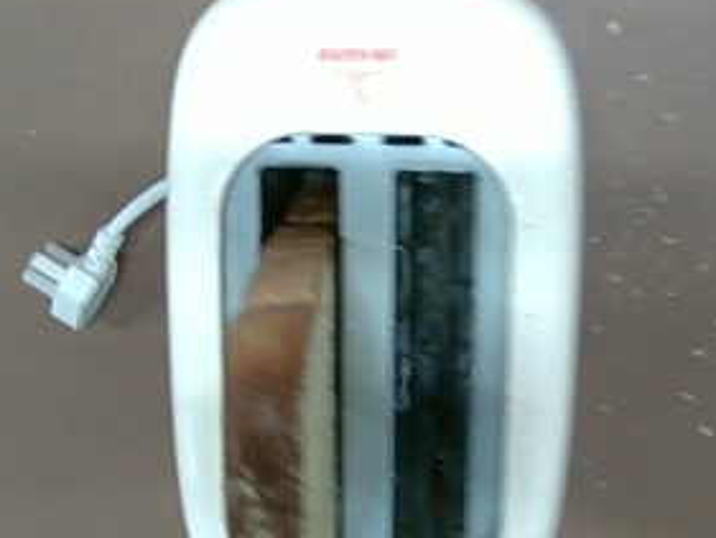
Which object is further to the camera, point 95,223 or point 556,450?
point 95,223

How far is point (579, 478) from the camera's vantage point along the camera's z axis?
19.13 inches

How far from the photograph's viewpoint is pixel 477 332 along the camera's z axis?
12.26 inches

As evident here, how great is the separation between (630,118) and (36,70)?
0.28 meters

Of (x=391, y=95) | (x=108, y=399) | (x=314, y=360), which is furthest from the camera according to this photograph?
(x=108, y=399)

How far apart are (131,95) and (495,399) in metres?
0.24

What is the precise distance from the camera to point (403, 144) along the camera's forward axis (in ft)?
0.98

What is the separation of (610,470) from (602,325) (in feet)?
0.24

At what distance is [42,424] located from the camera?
510 mm

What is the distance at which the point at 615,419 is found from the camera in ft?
1.56

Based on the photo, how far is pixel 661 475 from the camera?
1.576ft

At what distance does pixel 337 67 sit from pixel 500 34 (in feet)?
0.16

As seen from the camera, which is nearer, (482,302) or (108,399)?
(482,302)

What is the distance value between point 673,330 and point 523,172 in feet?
0.67

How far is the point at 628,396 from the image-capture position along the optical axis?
472 mm

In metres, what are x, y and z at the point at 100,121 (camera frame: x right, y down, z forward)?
(-0.121, -0.070, 0.467)

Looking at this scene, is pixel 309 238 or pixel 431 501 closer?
pixel 309 238

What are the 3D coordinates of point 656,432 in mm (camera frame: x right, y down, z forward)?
(144, 78, 475)

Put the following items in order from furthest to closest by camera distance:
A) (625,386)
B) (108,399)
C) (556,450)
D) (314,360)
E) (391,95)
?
1. (108,399)
2. (625,386)
3. (556,450)
4. (391,95)
5. (314,360)

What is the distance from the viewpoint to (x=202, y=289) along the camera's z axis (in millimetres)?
313

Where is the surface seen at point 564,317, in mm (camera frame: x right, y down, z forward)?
(65, 15, 307)

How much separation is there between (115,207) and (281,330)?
9.77 inches

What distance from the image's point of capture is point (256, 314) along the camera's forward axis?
25.7cm
